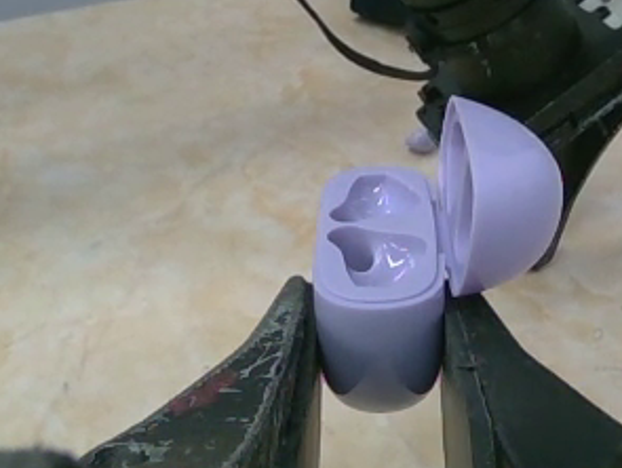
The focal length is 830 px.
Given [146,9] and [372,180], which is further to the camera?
[146,9]

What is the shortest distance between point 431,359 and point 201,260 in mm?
312

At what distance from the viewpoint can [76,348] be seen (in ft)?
1.27

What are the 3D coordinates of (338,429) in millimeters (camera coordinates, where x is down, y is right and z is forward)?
(79, 12, 341)

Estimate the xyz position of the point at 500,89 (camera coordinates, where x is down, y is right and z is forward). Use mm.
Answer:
(-58, 76, 323)

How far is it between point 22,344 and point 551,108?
256 millimetres

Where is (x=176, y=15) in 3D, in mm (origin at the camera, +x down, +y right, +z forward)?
(-175, -107, 670)

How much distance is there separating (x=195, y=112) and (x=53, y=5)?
281 mm

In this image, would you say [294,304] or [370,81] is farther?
[370,81]

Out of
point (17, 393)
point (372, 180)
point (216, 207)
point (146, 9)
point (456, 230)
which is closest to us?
point (456, 230)

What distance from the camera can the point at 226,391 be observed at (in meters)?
0.10

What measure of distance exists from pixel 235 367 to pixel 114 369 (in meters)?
0.28

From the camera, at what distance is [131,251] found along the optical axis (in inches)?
17.25

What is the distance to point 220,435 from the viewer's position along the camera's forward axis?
0.09 metres

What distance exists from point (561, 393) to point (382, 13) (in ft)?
1.83

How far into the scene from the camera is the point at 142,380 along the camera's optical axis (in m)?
0.37

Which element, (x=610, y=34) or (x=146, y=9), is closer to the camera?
(x=610, y=34)

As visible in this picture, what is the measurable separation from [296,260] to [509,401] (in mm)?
335

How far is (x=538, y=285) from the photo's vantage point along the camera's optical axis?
1.305 feet

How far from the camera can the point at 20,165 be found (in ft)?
1.67

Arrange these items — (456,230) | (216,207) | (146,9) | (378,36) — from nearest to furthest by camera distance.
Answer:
(456,230), (216,207), (378,36), (146,9)

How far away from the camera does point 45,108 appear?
55.9 centimetres

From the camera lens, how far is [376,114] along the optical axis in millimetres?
533
